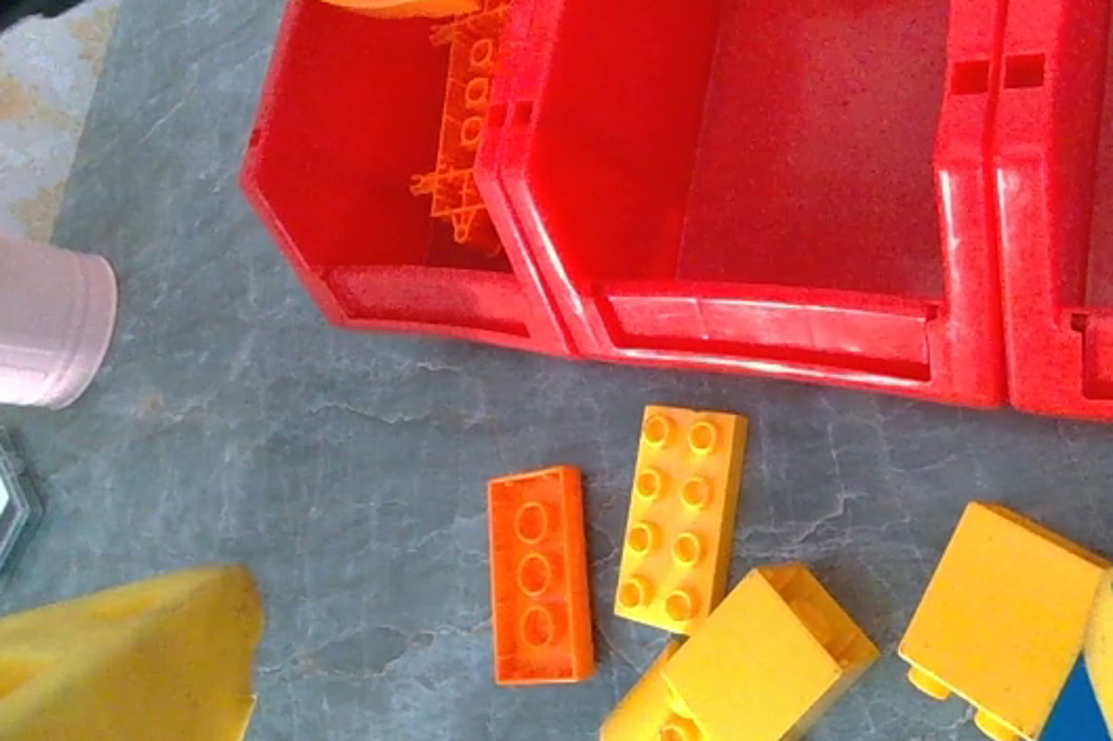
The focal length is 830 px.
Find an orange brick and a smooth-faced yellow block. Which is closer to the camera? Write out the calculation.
Orange brick: at (535, 521), depth ≈ 26.8 cm
Smooth-faced yellow block: at (994, 636), depth ≈ 17.4 cm
Depths: 17.4 < 26.8
Closer to the camera: smooth-faced yellow block
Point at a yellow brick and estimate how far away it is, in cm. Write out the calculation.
Location: (691, 457)
Endpoints: (664, 628), (698, 413)
Span in the image = √((698 - 664)² + (628 - 413)²) = 218 px
True span ≈ 6.2 cm
Distance from the camera = focal length × true span / span in the image = 830 × 6.2 / 218 = 23.6 cm
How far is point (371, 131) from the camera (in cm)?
30.8
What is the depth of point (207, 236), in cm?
42.7
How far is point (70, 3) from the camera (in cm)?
17.5
